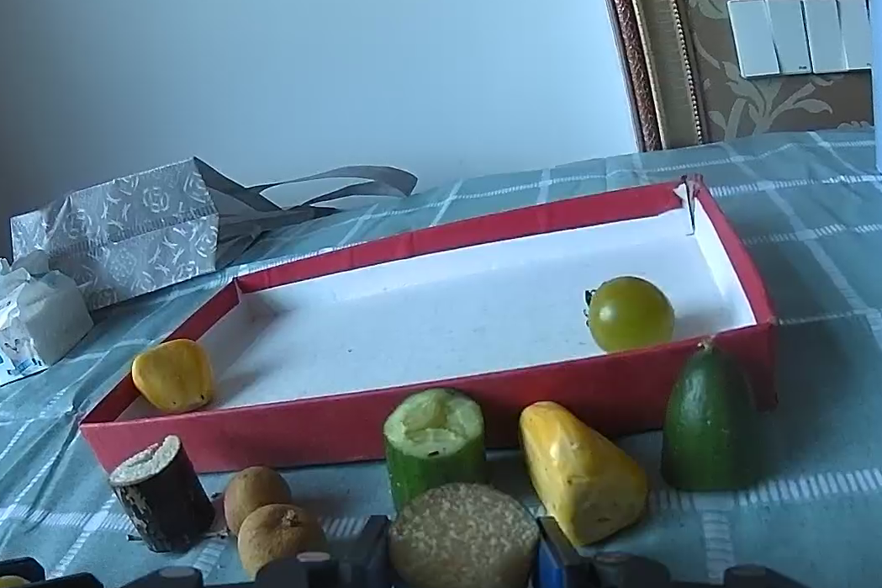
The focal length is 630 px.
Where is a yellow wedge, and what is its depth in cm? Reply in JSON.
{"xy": [581, 474], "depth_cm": 17.1}
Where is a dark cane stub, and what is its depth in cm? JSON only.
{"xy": [463, 558], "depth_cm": 12.0}
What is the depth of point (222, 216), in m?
0.57
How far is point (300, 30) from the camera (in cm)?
72.0
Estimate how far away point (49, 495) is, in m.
0.29
